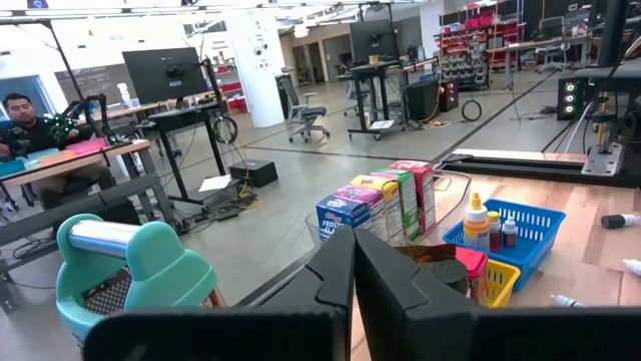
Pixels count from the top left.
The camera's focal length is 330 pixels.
Estimate depth: point (334, 99). Give it in centimeters. Digits only.
481

What's the distance from my viewpoint to point (196, 222) in centimeters? Digits only.
254

Tell me how far into the scene point (551, 167) sits, measured from the camera. Give it in centimeters. Digits only.
68

